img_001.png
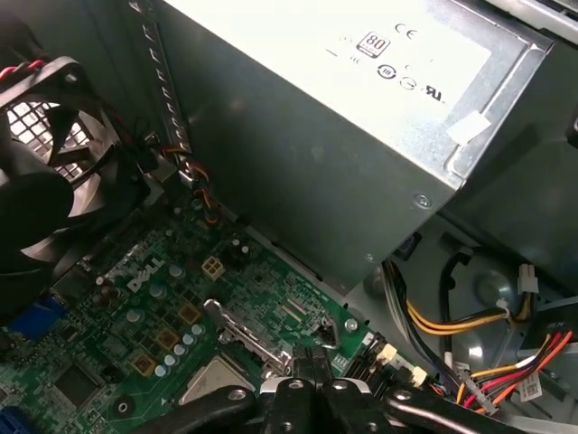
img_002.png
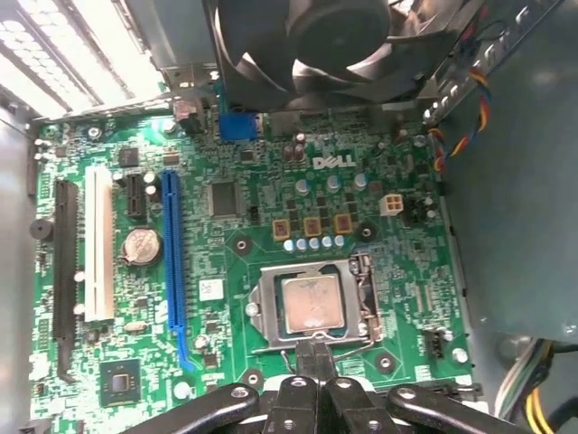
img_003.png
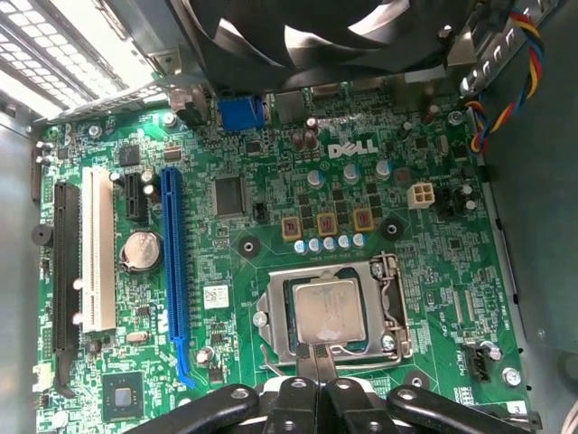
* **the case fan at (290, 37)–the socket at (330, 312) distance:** 12.1 centimeters
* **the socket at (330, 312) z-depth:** 17.2 centimeters
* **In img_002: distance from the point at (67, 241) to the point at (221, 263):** 8.6 centimeters
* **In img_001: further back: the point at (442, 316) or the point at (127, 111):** The point at (442, 316)
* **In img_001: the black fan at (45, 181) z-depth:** 13.5 centimeters
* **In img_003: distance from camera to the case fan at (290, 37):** 13.4 centimeters
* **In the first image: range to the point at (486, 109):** 11.8 centimeters
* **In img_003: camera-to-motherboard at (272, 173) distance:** 19.3 centimeters
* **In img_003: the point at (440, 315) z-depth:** 17.3 centimeters
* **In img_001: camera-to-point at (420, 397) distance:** 10.3 centimeters
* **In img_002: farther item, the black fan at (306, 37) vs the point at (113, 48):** The point at (113, 48)
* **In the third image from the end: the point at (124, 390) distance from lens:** 19.9 centimeters
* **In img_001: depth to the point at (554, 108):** 16.2 centimeters
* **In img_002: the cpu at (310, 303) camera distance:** 19.9 centimeters
